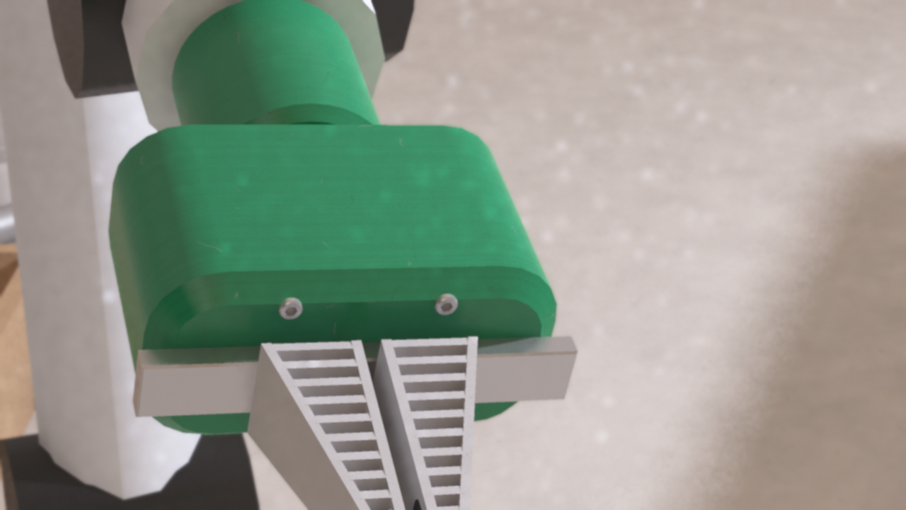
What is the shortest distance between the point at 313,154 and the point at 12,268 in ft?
2.839

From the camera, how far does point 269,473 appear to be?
1178mm

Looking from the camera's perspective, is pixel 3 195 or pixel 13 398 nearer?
pixel 13 398

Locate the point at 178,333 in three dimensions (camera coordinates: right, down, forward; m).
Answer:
(-0.057, 0.016, 0.431)

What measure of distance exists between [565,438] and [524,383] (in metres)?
0.758

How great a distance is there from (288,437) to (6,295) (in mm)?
838

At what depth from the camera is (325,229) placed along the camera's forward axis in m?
0.447

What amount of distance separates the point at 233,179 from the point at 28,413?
821mm

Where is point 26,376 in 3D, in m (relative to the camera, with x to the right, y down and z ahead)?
(-0.254, 0.072, 1.238)

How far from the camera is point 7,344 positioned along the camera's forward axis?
119.4 cm

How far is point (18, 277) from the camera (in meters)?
1.257

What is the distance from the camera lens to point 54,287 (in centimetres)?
77.6

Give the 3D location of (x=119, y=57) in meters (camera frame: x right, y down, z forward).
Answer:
(-0.089, -0.053, 0.555)

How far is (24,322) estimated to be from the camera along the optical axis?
123.4cm

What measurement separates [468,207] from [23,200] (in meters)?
0.348

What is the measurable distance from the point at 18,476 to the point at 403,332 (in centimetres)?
39.2

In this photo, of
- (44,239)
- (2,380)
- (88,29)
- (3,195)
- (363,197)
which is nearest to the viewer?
(363,197)

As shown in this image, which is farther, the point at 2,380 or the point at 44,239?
the point at 2,380

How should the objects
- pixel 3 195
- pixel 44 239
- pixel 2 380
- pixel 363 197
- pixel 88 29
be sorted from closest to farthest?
1. pixel 363 197
2. pixel 88 29
3. pixel 44 239
4. pixel 2 380
5. pixel 3 195

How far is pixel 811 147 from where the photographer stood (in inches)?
65.30

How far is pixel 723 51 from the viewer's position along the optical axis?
6.244 ft

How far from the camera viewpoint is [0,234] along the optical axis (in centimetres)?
149.0

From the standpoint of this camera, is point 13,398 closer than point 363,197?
No
